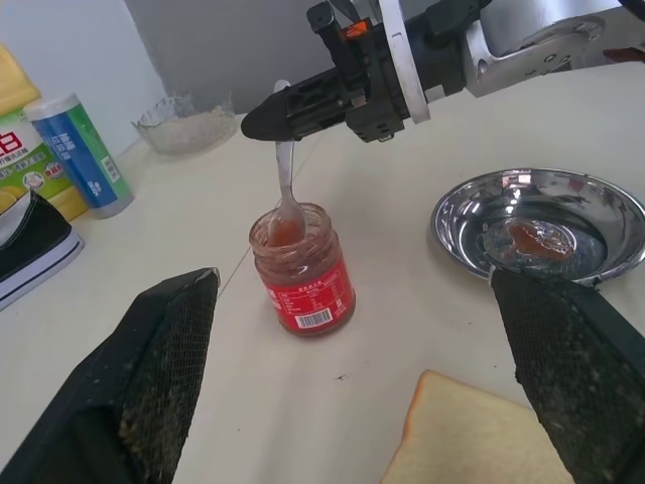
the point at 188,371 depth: 7.8 cm
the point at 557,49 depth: 20.5 cm
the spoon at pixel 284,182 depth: 26.7 cm
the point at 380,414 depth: 22.2 cm
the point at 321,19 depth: 19.8 cm
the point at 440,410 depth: 20.3 cm
